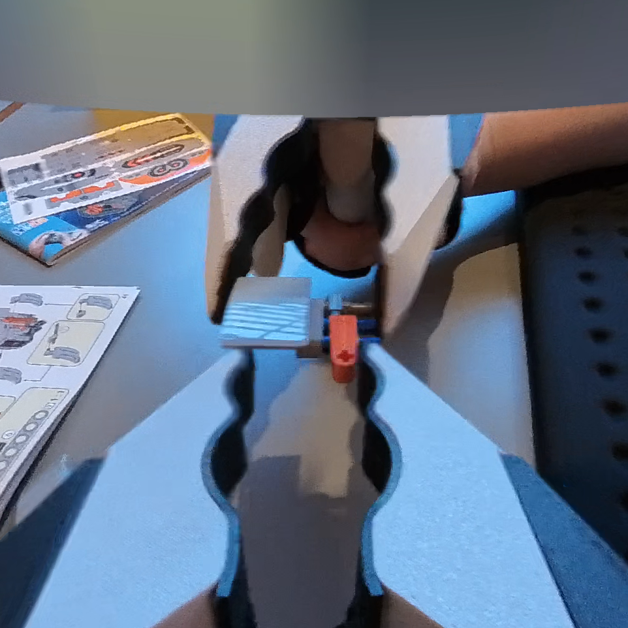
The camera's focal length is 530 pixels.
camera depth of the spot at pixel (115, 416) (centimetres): 25
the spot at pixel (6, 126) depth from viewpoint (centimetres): 57
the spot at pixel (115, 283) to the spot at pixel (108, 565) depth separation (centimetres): 27
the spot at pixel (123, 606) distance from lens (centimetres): 6
